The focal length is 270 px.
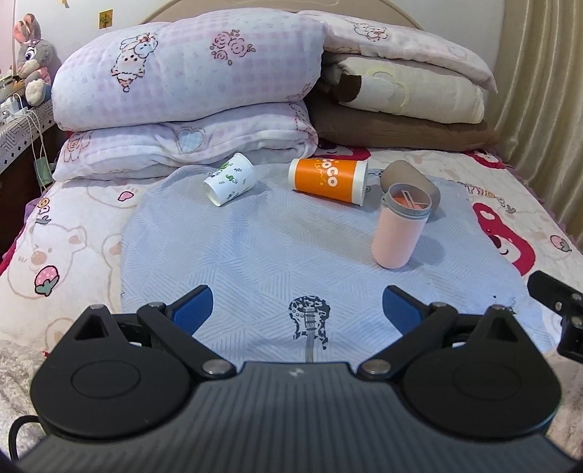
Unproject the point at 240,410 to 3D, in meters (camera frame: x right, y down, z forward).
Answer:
(-0.011, 0.039, 0.046)

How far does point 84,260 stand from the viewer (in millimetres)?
368

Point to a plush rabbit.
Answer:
[33, 58]

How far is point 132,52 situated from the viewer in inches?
15.46

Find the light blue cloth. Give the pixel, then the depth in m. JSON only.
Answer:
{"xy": [277, 255], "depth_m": 0.390}

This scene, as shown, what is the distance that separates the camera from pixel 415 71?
23.42 inches

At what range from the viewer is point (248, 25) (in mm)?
422

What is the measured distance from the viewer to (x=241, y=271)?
0.361 metres

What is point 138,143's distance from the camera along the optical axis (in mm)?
496

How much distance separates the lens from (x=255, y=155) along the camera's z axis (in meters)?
0.575

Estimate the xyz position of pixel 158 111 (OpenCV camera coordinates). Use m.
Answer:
(-0.280, -0.235, 0.476)

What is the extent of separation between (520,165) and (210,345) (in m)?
1.414

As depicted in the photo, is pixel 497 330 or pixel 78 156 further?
pixel 78 156

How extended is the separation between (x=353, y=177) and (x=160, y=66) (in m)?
0.426

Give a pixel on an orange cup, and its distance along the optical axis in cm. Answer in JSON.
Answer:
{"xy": [327, 179], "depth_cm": 45.5}

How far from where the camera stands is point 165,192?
49.4 cm

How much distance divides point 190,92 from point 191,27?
0.151 meters

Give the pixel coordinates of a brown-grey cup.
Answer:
(408,181)

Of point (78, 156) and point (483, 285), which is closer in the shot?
point (483, 285)

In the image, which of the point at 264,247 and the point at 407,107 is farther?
the point at 407,107

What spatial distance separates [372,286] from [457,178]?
490 millimetres
